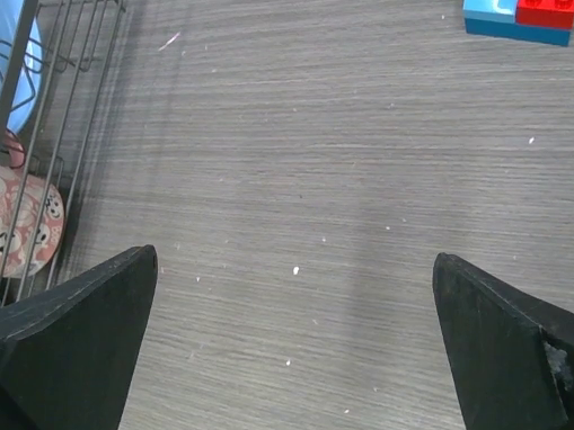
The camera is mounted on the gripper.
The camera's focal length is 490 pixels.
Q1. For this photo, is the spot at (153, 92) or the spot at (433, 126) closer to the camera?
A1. The spot at (433, 126).

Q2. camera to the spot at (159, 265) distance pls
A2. 39.1cm.

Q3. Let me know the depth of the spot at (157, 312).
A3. 38.3cm.

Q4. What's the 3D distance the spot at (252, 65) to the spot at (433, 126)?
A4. 15.7cm.

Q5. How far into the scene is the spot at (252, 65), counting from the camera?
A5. 39.2cm.

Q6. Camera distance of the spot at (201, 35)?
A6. 42.1cm.

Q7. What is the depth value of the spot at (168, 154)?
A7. 41.0cm.

